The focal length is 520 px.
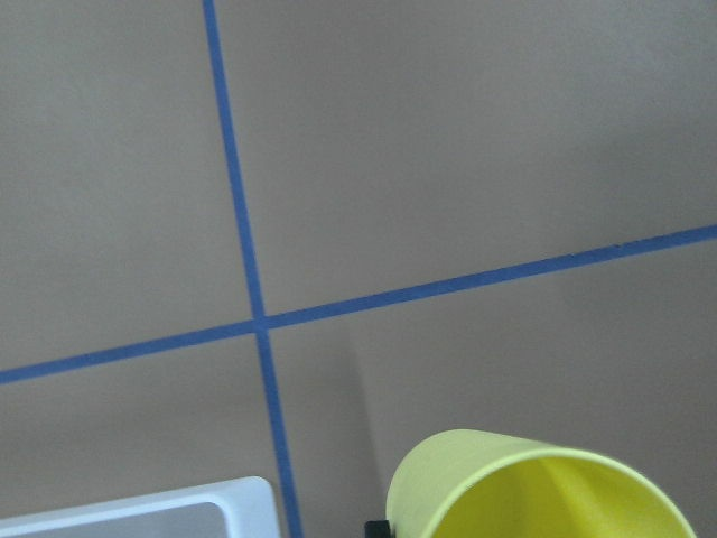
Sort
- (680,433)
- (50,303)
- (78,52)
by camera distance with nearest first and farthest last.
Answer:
(680,433)
(50,303)
(78,52)

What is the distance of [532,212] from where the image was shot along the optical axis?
1.258 feet

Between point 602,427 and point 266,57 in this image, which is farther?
point 266,57

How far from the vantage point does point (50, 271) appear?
41.7cm

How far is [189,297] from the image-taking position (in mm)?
401

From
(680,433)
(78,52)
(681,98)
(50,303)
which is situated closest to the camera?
(680,433)

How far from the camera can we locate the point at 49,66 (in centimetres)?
45.0

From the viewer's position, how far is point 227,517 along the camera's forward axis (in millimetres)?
269

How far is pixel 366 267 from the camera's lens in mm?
390

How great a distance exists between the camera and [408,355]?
0.375m

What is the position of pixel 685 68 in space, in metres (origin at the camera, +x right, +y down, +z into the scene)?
(0.245, -0.152, 0.389)

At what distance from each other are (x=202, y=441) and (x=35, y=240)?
21.5 centimetres

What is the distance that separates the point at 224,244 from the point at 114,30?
0.722 feet

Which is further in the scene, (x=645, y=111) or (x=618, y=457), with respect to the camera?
(x=645, y=111)

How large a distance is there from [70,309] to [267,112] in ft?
0.725

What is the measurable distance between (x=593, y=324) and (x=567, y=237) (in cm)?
6.5

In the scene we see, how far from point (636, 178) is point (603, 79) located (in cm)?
8.2

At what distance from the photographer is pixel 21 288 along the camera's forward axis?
1.370ft

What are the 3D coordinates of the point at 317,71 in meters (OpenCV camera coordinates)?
(-0.034, -0.163, 0.423)

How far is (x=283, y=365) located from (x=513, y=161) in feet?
0.752

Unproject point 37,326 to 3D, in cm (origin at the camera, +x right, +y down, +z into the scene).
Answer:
(-25.4, 4.3, 41.0)

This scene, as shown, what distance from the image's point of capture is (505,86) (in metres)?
0.403
